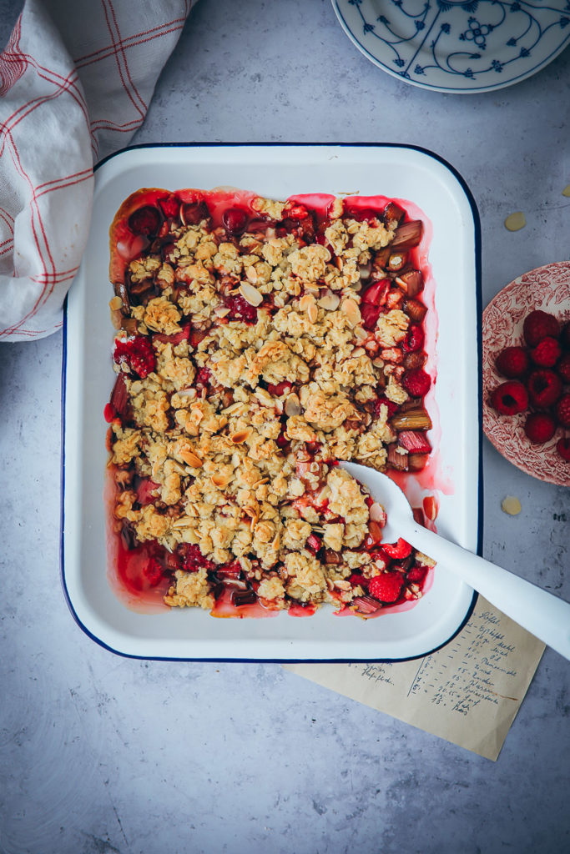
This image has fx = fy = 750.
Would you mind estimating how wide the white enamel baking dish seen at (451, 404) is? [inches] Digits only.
9.5
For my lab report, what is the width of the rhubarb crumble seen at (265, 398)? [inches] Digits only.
7.4
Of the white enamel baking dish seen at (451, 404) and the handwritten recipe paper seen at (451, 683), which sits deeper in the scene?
handwritten recipe paper
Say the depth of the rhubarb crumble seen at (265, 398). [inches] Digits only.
17.5
